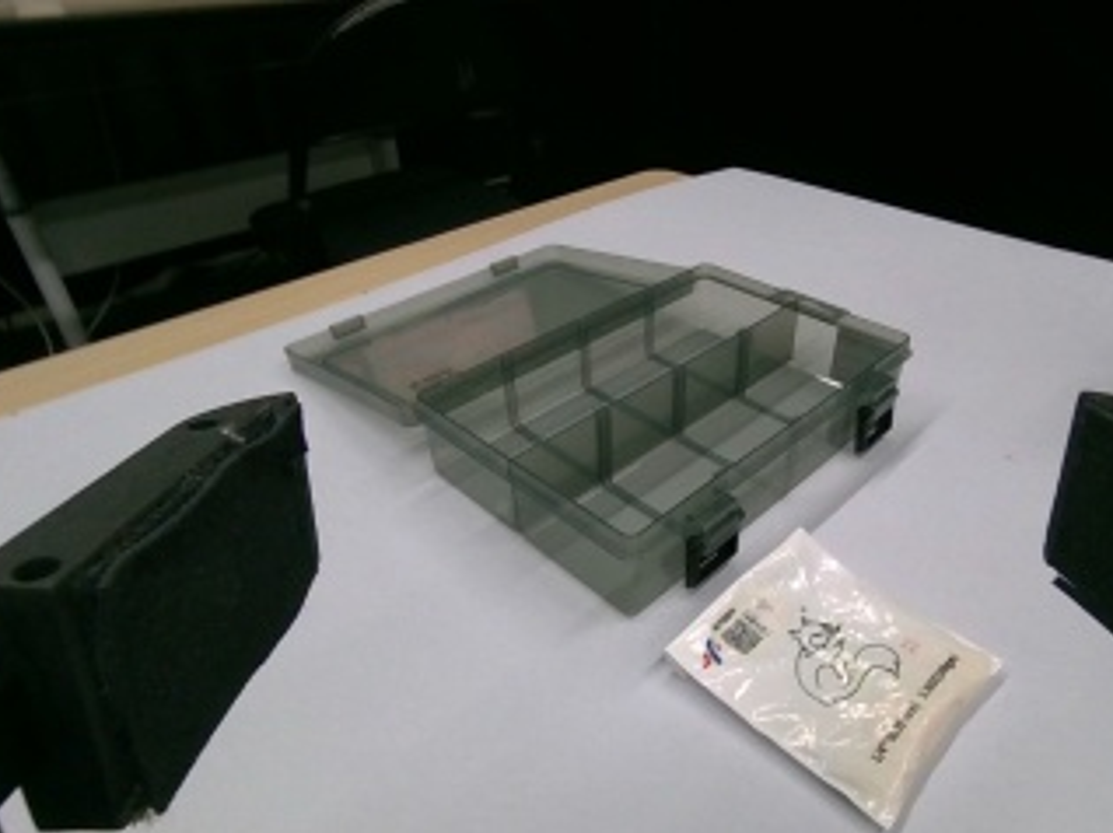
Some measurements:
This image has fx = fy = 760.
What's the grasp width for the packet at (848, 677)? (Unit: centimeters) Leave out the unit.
8.4
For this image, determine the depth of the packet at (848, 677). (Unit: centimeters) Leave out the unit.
24.9
